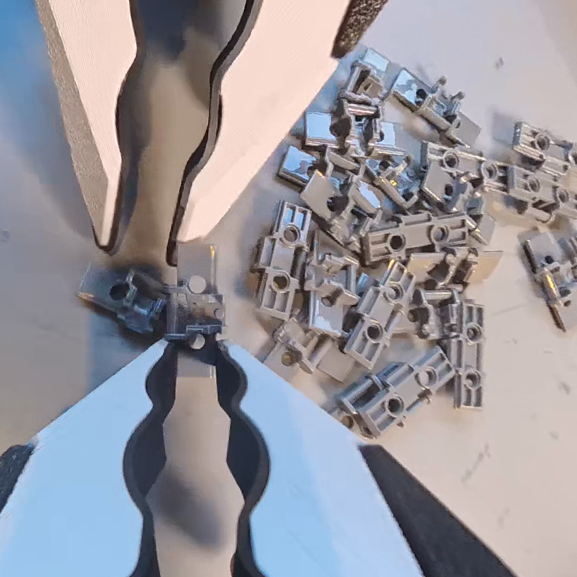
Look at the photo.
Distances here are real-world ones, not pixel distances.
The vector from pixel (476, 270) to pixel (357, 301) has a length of 5.4cm.
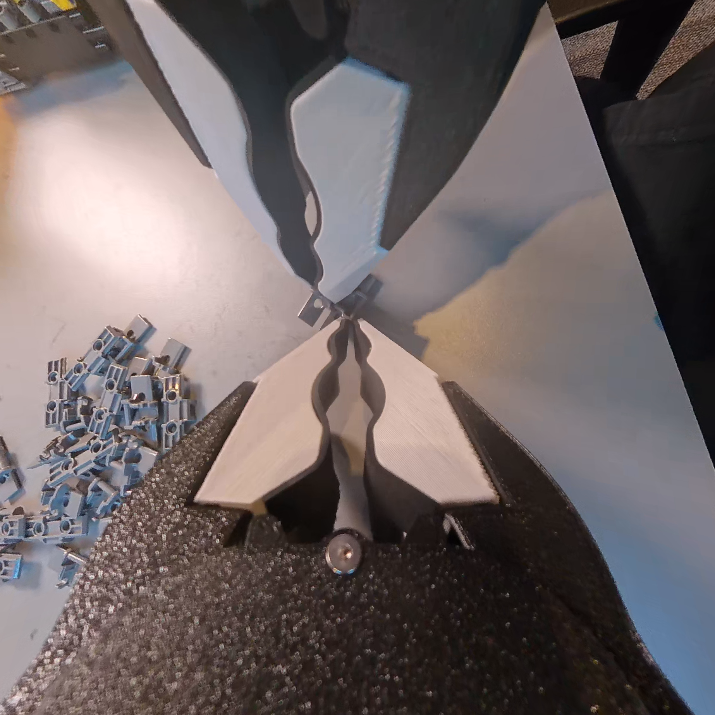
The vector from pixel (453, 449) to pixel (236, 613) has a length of 5.3cm.
